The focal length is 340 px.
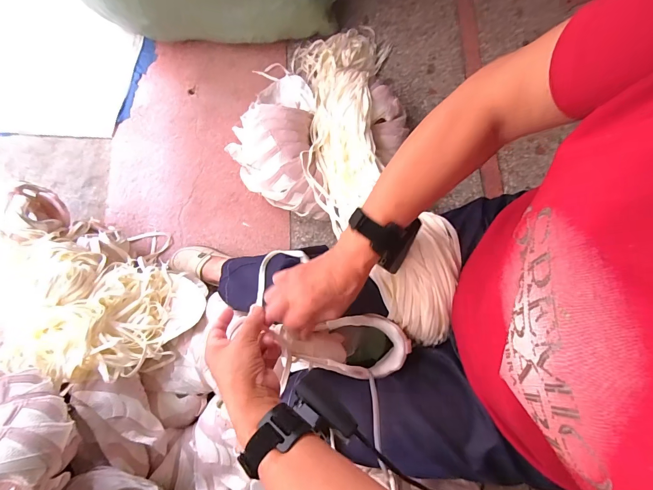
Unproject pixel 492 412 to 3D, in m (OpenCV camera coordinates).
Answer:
(0.186, 0.188, 0.381)

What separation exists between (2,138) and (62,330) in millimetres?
725

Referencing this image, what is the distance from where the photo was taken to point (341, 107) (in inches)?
32.53

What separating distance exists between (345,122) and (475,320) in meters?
0.573

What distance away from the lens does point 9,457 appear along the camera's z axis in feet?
1.321

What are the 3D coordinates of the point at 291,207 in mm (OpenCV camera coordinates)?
(-87, -93, 847)

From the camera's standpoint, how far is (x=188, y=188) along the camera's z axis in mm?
939

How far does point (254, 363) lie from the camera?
330 mm

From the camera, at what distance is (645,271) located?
0.517 ft

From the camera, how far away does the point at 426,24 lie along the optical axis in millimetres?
1072

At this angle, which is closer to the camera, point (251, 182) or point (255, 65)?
point (251, 182)

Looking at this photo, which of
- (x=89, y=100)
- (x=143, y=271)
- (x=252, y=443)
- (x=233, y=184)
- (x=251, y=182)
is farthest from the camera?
(x=89, y=100)

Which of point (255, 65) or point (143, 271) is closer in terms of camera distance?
point (143, 271)

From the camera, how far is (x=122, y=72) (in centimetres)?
117.0

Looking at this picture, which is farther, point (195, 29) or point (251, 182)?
point (195, 29)

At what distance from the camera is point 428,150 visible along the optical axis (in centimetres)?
30.1

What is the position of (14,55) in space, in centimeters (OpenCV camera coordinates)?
(-112.7, -68.3, 122.6)

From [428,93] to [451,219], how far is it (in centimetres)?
70.9

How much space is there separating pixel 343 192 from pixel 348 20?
2.233 ft

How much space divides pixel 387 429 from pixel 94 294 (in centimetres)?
61.3

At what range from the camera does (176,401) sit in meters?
0.696

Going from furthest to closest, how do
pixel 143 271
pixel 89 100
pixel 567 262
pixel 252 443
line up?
1. pixel 89 100
2. pixel 143 271
3. pixel 252 443
4. pixel 567 262

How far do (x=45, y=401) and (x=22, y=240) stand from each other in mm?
381
